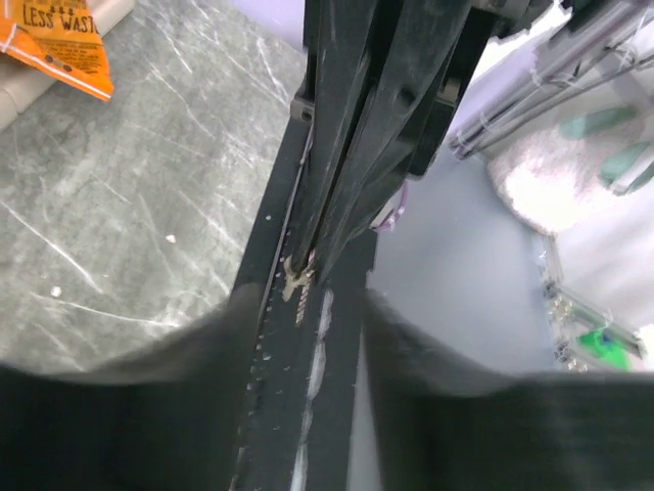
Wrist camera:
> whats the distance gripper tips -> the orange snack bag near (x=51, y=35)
The distance from the fingertips to the orange snack bag near (x=51, y=35) is 14.6 inches.
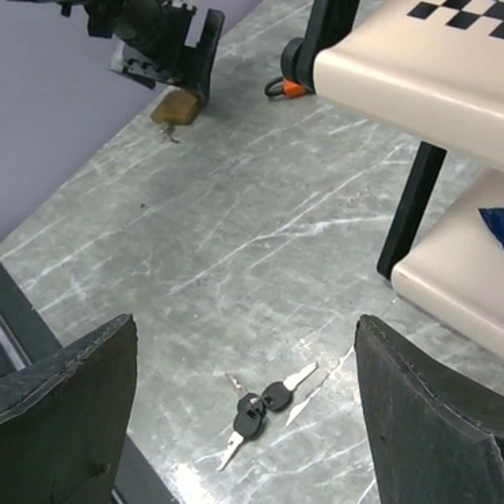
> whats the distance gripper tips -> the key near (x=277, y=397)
The distance from the fingertips to the key near (x=277, y=397) is 11.7 inches.
